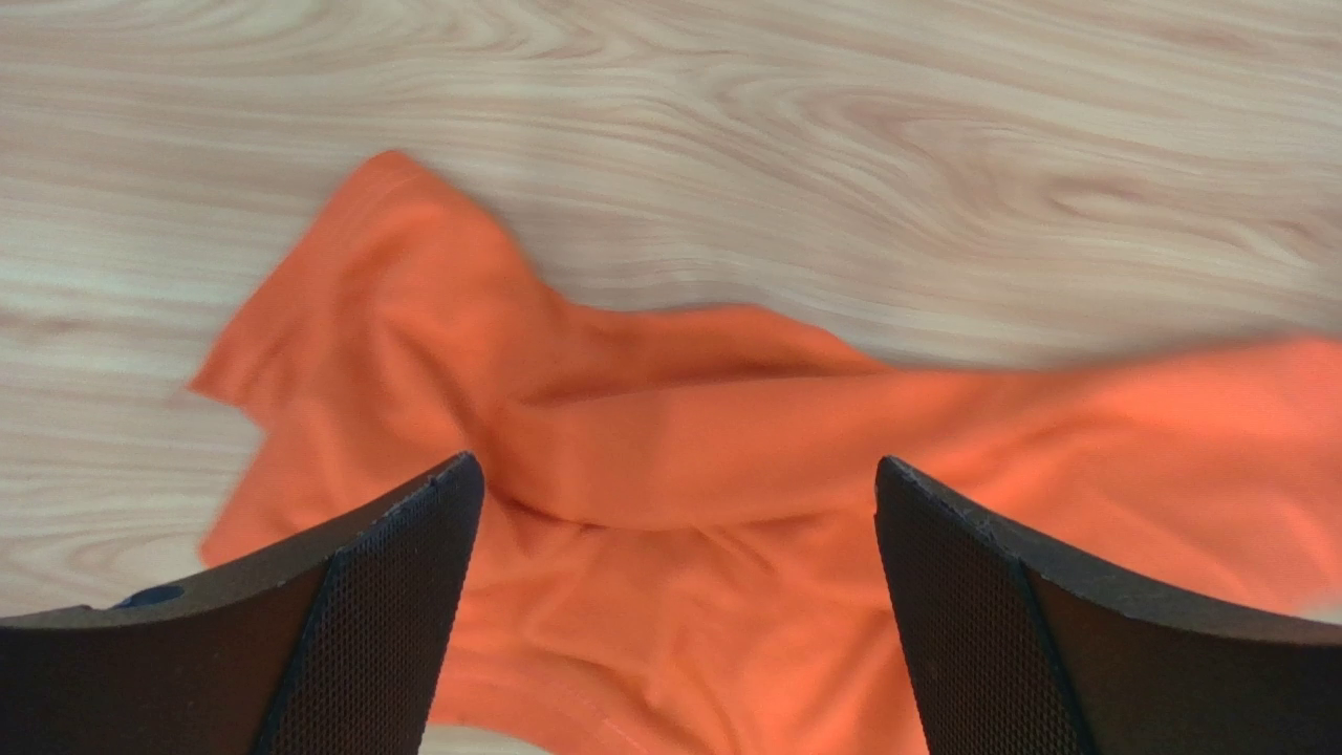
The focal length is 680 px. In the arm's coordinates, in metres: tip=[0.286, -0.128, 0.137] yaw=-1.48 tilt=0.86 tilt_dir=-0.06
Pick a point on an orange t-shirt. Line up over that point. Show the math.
Orange t-shirt: at (694, 426)
Going straight down, the gripper lands at: (624, 422)
Offset right in the image: about 0.029 m
Offset up in the image: about -0.002 m
Image right, in the arm's axes = (cos(yaw), sin(yaw)) = (cos(-1.48), sin(-1.48)) = (0.091, -0.996)
Image up, in the arm's axes = (-sin(yaw), cos(yaw)) = (0.996, 0.091)
Move = offset right * image right + offset up * image up = 0.029 * (0.091, -0.996) + (-0.002) * (0.996, 0.091) = (0.001, -0.029) m
Target = tip + move = (0.286, -0.128) + (0.001, -0.029) = (0.287, -0.157) m
Length of the move = sqrt(0.001^2 + (-0.029)^2) = 0.029 m
Lined up to begin with (within 0.02 m)? 0.029 >= 0.02, so no
